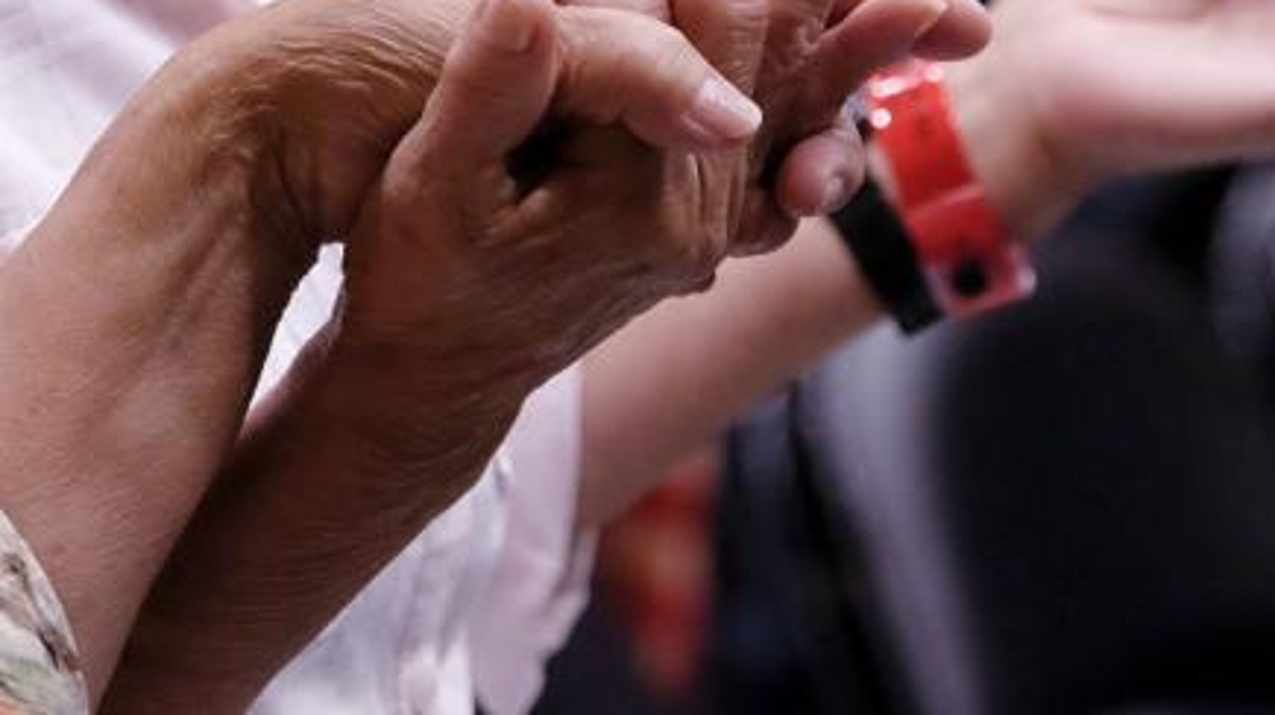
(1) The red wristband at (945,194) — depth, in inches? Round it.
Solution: 38
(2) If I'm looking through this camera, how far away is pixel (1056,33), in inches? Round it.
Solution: 39
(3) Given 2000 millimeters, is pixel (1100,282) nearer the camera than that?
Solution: yes
